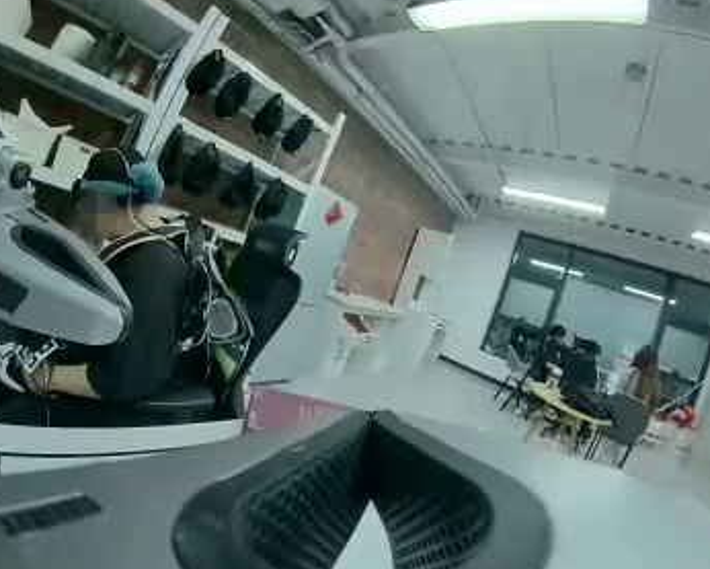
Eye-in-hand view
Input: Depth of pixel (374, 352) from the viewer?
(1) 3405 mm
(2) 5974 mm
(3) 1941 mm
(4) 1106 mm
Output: 1
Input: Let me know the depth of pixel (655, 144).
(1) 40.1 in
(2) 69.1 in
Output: 2
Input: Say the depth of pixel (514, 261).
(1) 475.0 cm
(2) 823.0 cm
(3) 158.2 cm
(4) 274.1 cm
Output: 1
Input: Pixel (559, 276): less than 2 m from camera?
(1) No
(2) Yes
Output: 1
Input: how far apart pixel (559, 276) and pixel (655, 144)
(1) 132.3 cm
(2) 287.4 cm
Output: 2
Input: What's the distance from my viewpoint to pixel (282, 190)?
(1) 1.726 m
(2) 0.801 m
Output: 1
